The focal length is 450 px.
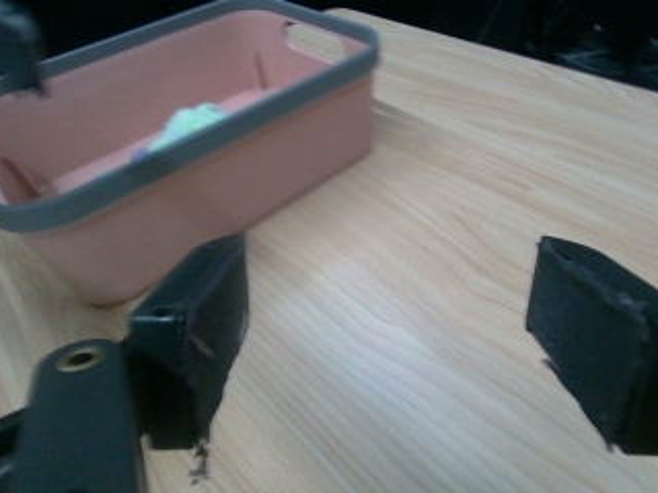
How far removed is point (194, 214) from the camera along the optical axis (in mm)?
277

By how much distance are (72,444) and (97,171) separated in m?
0.388

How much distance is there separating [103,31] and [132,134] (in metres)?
0.417

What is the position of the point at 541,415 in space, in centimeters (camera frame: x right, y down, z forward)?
(10.0, 8.0, 20.5)

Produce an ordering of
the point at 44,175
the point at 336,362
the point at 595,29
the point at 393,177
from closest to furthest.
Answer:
the point at 336,362, the point at 393,177, the point at 44,175, the point at 595,29

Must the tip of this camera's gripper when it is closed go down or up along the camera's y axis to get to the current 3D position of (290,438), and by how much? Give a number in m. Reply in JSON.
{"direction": "down", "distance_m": 0.085}

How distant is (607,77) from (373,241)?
173.4cm

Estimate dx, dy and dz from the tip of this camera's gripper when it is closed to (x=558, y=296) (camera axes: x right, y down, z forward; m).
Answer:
(0.031, 0.003, -0.028)

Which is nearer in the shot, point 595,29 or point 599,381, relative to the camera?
point 599,381

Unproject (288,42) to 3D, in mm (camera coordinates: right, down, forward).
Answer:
(-36, -187, 409)

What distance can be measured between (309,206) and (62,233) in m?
0.159

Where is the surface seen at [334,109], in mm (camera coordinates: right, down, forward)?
(4, -94, 308)

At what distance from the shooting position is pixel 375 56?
1.003 ft

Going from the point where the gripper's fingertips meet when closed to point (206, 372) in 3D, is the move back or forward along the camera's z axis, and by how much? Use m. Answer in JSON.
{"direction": "back", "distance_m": 0.036}

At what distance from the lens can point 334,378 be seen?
0.760 feet

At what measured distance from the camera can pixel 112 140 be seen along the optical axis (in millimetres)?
399

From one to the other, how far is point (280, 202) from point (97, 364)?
0.870 feet

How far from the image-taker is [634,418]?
68 millimetres

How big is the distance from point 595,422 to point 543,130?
34.5 centimetres

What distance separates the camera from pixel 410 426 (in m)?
0.210

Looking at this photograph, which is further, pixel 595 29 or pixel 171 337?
pixel 595 29

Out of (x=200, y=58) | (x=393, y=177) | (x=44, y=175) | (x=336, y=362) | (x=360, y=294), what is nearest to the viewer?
(x=336, y=362)

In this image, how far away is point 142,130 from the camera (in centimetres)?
41.2

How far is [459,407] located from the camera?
213 millimetres

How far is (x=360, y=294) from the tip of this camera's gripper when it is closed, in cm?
15.7

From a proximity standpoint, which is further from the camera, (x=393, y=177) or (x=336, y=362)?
(x=393, y=177)

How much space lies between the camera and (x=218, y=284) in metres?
0.081
